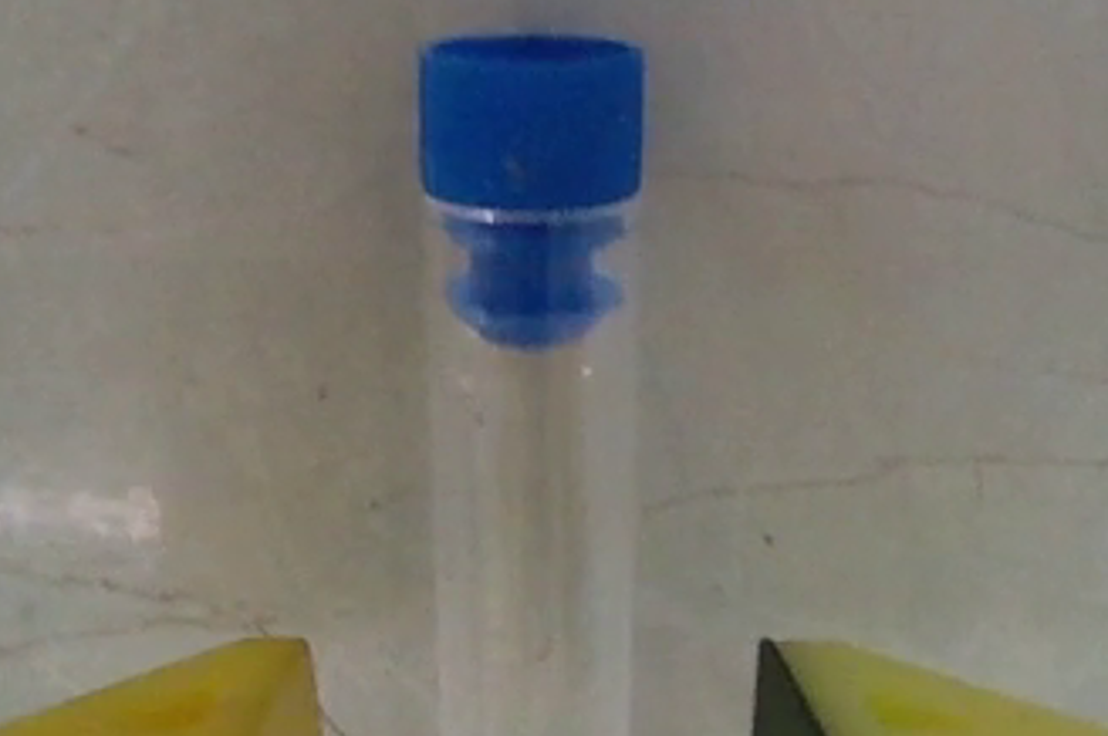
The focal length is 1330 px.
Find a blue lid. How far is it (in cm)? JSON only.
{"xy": [528, 116], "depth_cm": 8.7}
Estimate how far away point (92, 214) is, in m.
0.101
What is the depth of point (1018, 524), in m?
0.107
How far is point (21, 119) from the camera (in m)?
0.099
